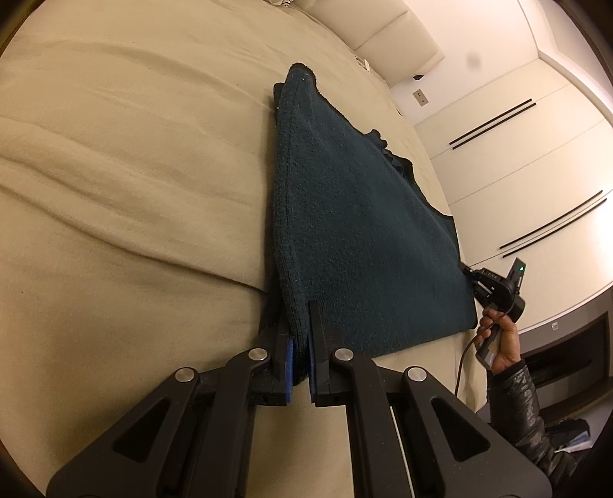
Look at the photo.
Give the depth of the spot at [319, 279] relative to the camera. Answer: It's 0.128 m away.
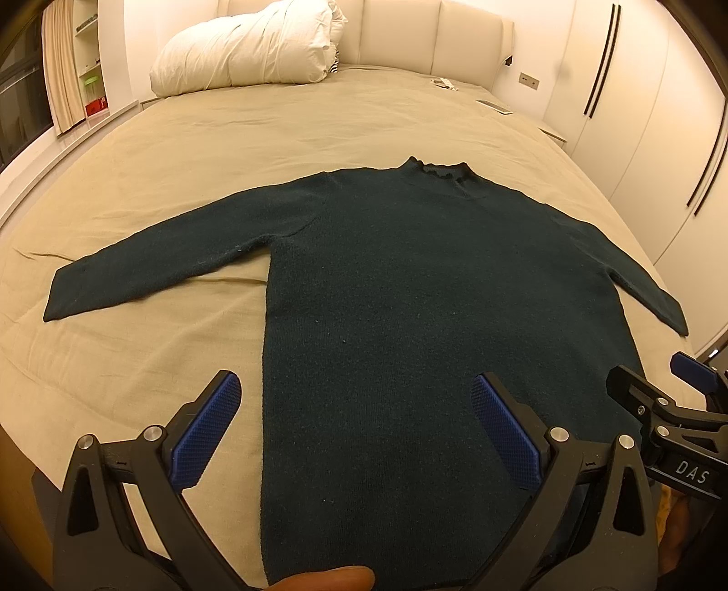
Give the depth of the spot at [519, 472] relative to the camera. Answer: It's 0.069 m away.
